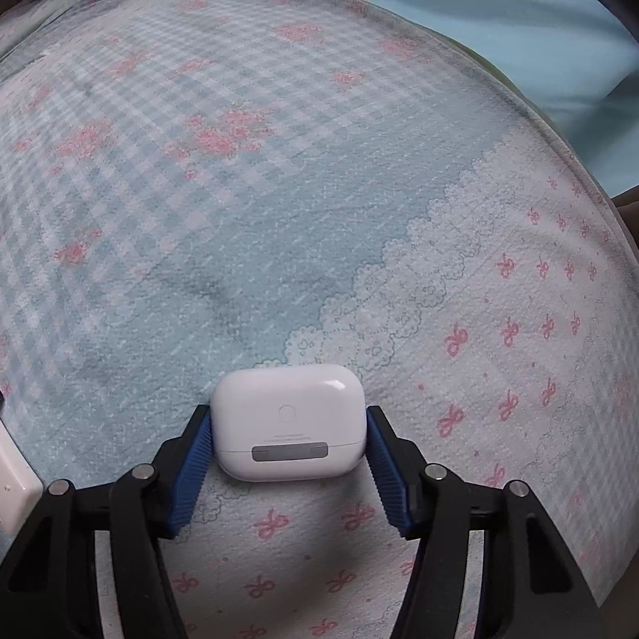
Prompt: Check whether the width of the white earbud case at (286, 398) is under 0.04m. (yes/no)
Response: no

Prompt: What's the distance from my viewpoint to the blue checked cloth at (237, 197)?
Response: Maybe 13.7cm.

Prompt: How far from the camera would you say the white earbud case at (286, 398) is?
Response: The white earbud case at (286, 398) sits about 10.3cm away.

